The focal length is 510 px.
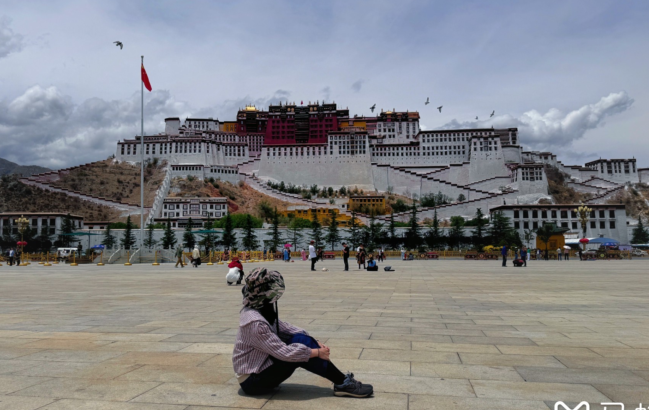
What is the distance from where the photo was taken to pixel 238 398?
375 centimetres

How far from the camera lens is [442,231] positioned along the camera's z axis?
2384 inches

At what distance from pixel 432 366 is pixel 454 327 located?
245 cm

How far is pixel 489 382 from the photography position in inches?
166

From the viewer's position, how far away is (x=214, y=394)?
3.82m

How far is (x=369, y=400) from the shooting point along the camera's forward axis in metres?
3.69

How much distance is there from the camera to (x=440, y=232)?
200ft

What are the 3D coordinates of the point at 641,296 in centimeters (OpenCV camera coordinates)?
(698, 200, 1143)

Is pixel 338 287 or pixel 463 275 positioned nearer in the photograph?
pixel 338 287

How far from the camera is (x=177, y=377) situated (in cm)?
429

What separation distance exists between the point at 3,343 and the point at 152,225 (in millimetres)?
58586

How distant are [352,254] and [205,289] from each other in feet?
129

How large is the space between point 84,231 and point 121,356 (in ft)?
222

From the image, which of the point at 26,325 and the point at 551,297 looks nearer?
the point at 26,325

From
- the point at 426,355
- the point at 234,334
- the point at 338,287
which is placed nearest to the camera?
the point at 426,355

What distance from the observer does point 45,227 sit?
215ft

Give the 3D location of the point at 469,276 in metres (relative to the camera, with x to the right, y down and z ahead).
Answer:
(5.32, 2.64, 18.90)

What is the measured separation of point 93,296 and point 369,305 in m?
6.17

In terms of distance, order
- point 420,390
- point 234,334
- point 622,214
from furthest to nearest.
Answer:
point 622,214 → point 234,334 → point 420,390

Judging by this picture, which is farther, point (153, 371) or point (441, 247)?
point (441, 247)

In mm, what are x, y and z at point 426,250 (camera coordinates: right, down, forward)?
(10196, 4569, 51433)

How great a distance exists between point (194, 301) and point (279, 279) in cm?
712

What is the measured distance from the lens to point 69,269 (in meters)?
27.1
